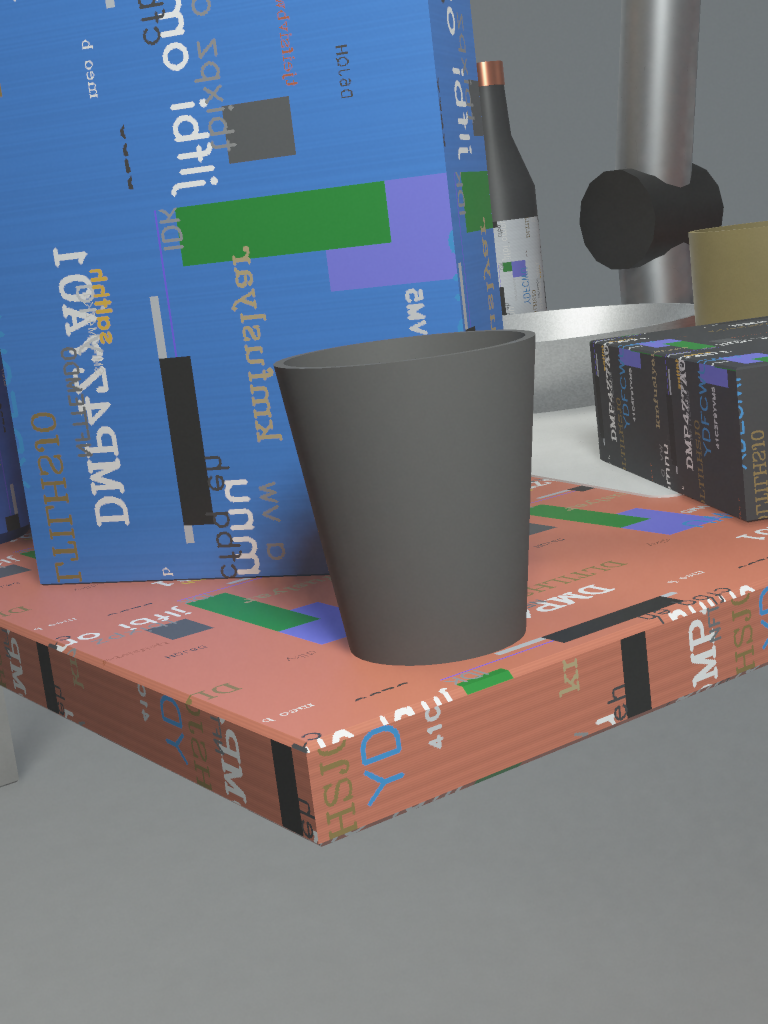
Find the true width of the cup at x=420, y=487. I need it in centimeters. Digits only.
6.5
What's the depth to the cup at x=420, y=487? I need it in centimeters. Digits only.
41.2
